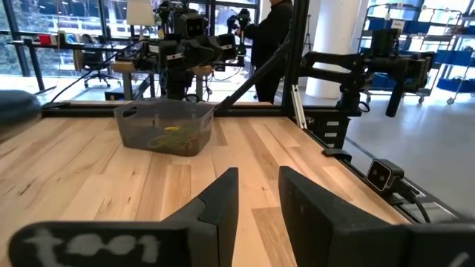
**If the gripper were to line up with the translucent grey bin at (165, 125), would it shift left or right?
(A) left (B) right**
(A)

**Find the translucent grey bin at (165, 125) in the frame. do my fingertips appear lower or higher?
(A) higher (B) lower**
(B)

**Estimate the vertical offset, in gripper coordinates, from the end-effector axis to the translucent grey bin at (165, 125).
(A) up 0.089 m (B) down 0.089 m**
(B)

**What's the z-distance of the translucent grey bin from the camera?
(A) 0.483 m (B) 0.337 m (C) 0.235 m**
(A)

